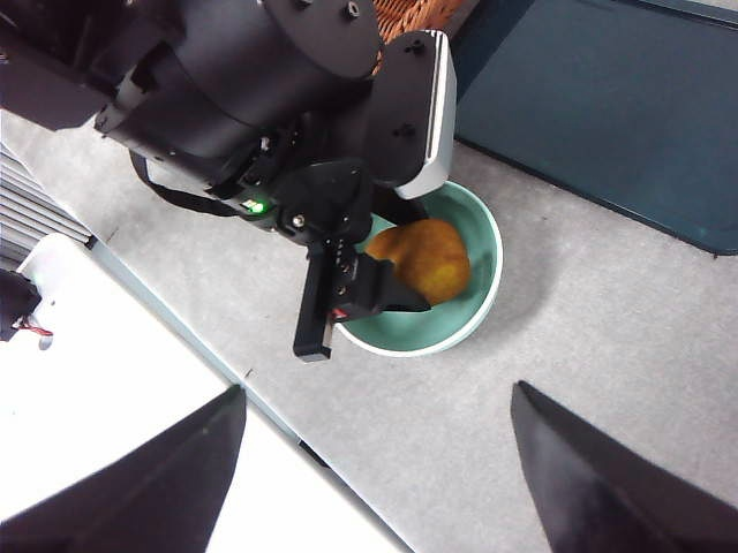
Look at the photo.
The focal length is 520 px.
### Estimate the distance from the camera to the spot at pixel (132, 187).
About 518 mm from the camera.

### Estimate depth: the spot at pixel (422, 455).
Its depth is about 336 mm.

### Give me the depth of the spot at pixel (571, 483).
The spot at pixel (571, 483) sits about 91 mm away.

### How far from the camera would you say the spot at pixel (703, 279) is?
Depth: 314 mm.

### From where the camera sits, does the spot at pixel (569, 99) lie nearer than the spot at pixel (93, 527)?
no

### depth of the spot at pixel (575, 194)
That's 356 mm.

